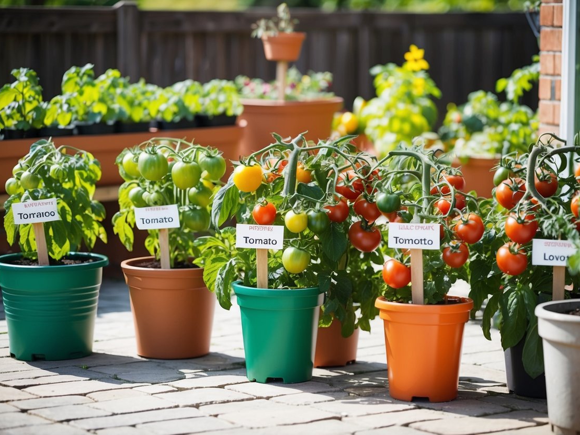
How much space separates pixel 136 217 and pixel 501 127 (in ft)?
9.41

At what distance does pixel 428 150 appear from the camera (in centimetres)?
333

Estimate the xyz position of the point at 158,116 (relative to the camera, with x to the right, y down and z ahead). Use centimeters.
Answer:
(-82, -63, 567)

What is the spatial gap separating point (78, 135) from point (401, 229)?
2698mm

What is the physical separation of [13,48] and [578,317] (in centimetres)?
461

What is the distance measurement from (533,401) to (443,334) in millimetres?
434

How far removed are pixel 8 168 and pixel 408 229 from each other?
269cm

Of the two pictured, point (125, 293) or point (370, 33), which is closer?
point (125, 293)

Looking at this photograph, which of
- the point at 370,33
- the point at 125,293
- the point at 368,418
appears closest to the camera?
the point at 368,418

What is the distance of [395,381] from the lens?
3.23 meters

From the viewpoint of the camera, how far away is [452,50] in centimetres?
827

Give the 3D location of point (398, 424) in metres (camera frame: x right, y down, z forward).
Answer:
(0.35, 0.67, 2.93)

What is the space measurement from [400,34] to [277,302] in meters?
5.30

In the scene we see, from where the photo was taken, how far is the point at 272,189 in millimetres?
3460

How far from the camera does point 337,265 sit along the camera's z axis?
3422 mm

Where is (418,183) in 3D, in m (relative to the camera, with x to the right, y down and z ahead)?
(0.49, -0.13, 3.44)

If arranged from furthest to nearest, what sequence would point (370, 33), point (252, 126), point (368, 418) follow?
point (370, 33) → point (252, 126) → point (368, 418)

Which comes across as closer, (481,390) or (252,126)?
(481,390)

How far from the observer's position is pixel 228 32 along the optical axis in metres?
7.29

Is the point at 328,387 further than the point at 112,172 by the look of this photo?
No

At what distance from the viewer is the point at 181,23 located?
22.9 ft

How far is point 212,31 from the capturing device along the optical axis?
23.5 feet

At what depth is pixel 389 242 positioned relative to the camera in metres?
3.16
